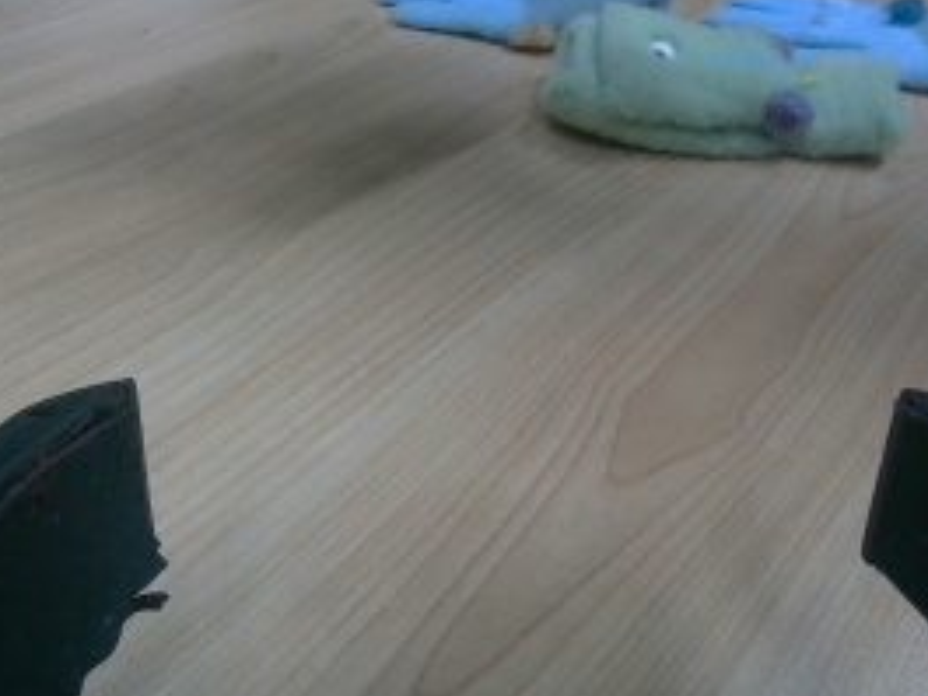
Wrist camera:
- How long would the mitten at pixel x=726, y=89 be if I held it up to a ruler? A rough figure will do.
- 0.11 m
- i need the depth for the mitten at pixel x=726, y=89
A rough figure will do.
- 0.24 m
